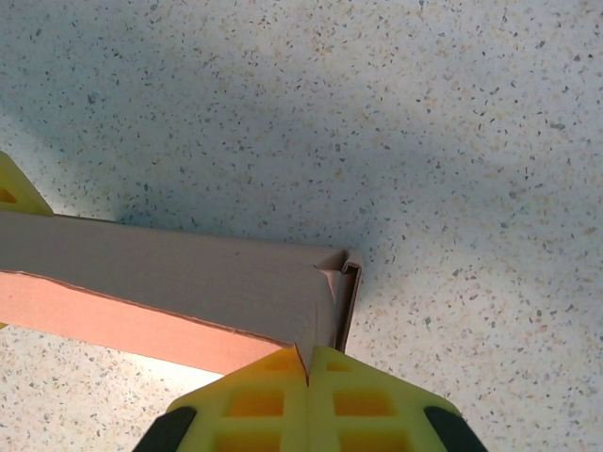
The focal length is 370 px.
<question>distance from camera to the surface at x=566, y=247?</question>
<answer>approximately 19.7 centimetres</answer>
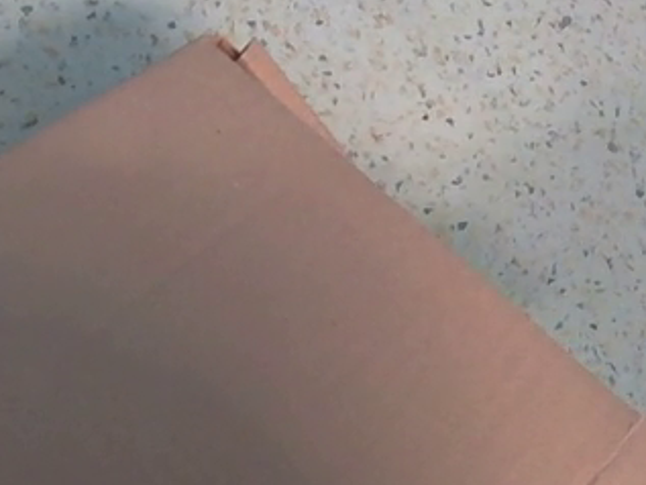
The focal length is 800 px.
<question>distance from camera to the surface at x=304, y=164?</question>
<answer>approximately 13.7 centimetres</answer>
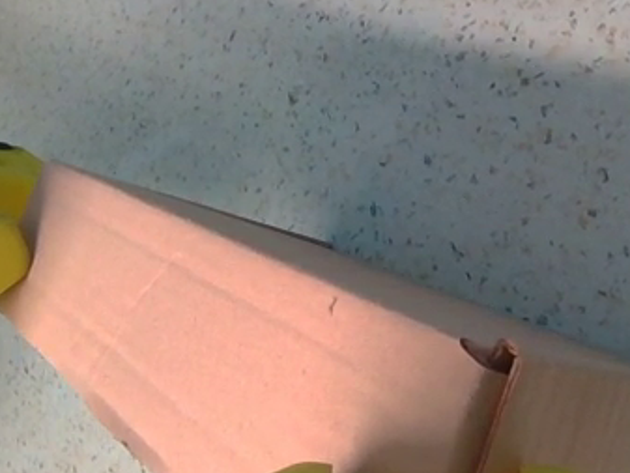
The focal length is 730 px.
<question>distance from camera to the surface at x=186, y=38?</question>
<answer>approximately 37.5 centimetres</answer>
